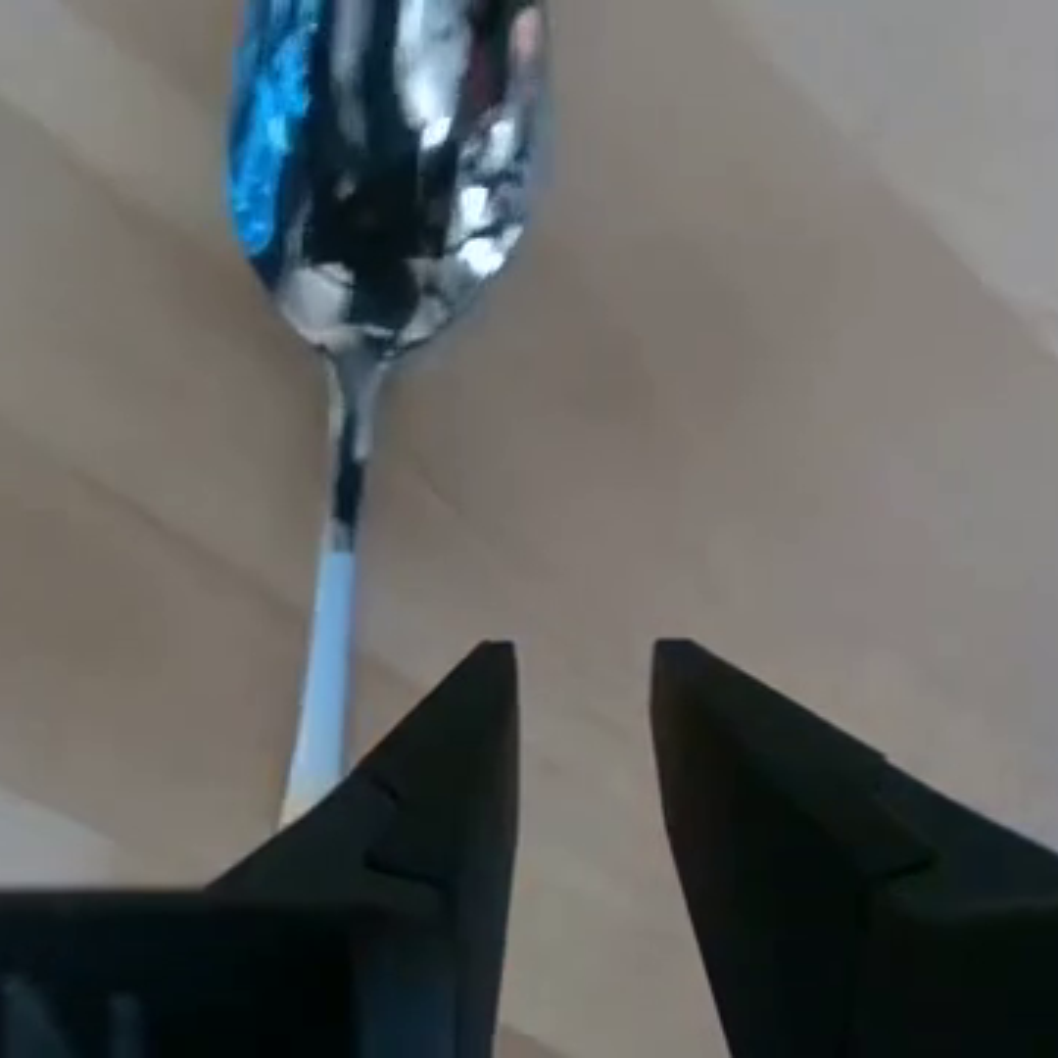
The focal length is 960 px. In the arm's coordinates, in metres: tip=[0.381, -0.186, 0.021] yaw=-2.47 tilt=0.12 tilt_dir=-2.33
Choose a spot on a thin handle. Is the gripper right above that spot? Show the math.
Thin handle: at (336, 574)
Going straight down, the gripper lands at: (539, 571)
Gap right in the picture ≈ -0.030 m
Gap up in the picture ≈ 0.001 m
Picture right, in the arm's axes = (cos(yaw), sin(yaw)) = (cos(-2.47), sin(-2.47)) = (-0.783, -0.622)
Picture up, in the arm's axes = (-sin(yaw), cos(yaw)) = (0.622, -0.783)
Move = gap right × picture right + gap up × picture up = -0.030 × (-0.783, -0.622) + 0.001 × (0.622, -0.783) = (0.024, 0.018) m
Goal = tip + move = (0.381, -0.186) + (0.024, 0.018) = (0.405, -0.168) m
Distance to move = √(0.024² + 0.018²) = 0.030 m
Lined up (within 0.02 m)? 0.030 ≥ 0.02, so no
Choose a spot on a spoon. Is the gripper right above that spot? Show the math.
Spoon: at (389, 86)
Going straight down, the gripper lands at: (539, 571)
Gap right in the picture ≈ -0.020 m
Gap up in the picture ≈ 0.065 m
Picture right, in the arm's axes = (cos(yaw), sin(yaw)) = (cos(-2.47), sin(-2.47)) = (-0.783, -0.622)
Picture up, in the arm's axes = (-sin(yaw), cos(yaw)) = (0.622, -0.783)
Move = gap right × picture right + gap up × picture up = -0.020 × (-0.783, -0.622) + 0.065 × (0.622, -0.783) = (0.056, -0.038) m
Goal = tip + move = (0.381, -0.186) + (0.056, -0.038) = (0.437, -0.224) m
Distance to move = √(0.056² + (-0.038)²) = 0.068 m
Lined up (within 0.02 m)? 0.068 ≥ 0.02, so no
